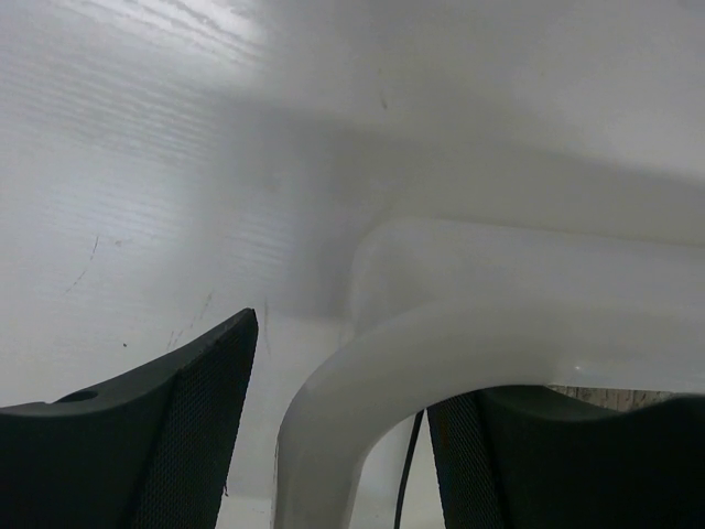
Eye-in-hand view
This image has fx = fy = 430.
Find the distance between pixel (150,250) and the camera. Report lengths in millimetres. ~192 millimetres
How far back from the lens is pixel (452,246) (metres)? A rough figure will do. ~0.20 metres
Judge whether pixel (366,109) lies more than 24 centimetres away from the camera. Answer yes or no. No
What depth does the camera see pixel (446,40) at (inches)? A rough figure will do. ~6 inches
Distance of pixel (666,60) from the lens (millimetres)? ~169 millimetres
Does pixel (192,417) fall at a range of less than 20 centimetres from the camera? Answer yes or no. Yes
